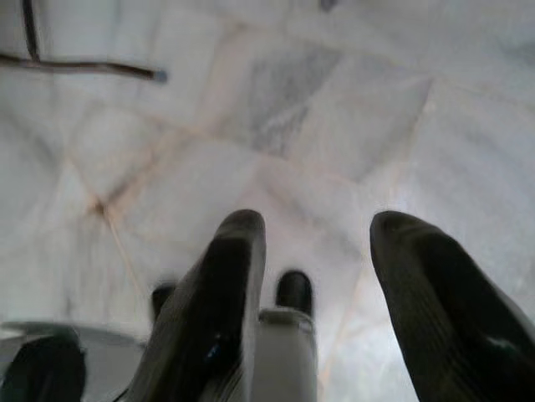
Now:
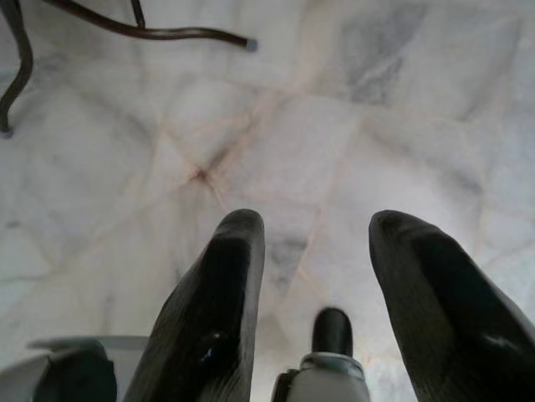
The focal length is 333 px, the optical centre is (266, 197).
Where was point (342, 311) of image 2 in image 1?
hidden
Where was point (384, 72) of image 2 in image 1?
[288, 121]
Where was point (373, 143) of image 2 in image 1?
[265, 196]
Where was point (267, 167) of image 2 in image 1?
[161, 208]
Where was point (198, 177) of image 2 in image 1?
[96, 209]
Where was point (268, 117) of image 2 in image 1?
[169, 156]
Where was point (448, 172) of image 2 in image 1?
[334, 234]
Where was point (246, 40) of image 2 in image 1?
[153, 73]
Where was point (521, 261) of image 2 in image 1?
[387, 332]
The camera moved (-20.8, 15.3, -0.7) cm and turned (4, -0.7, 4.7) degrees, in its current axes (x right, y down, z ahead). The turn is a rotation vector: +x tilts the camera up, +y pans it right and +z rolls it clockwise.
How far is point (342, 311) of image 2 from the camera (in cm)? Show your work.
Match in image 1: hidden, so can't triangulate
Estimated depth ≈ 62.1 cm
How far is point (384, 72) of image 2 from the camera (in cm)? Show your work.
Match in image 1: (288, 121)
Lens distortion: small
With the camera's turn undone = (288, 121) rotated by (-4, 0.7, -4.7) degrees = (286, 143)
Parallax in x = 286 − 384 = -98 px
Pixels from centre = 286 − 266 = 20 px
Depth = (focal length × move right − pixels from centre × move ahead) ÷ parallax = (333 × (-20.8) − 20 × (-0.7)) ÷ (-98) = (-6926.4 − (-14)) ÷ (-98) = -6912.4 ÷ (-98) = 70.5 cm
